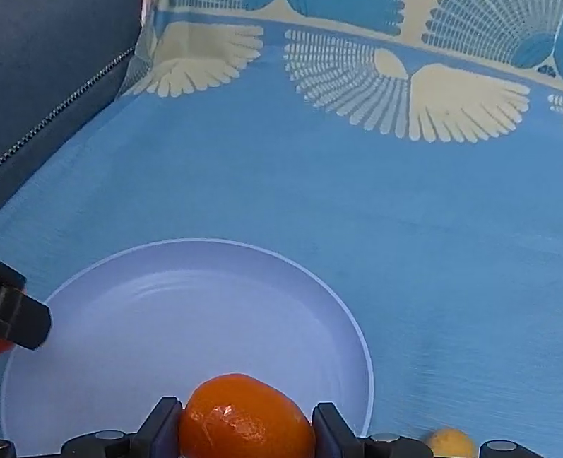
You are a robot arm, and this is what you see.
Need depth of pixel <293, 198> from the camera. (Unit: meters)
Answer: 0.414 m.
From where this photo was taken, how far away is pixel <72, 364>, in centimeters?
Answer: That's 28.2 cm.
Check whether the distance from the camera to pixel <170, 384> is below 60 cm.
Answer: Yes.
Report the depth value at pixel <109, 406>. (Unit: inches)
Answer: Roughly 10.6 in from the viewpoint.
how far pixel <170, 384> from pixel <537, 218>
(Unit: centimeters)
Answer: Around 31.0 cm, point to point.
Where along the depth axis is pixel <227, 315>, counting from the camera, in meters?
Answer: Approximately 0.316 m.
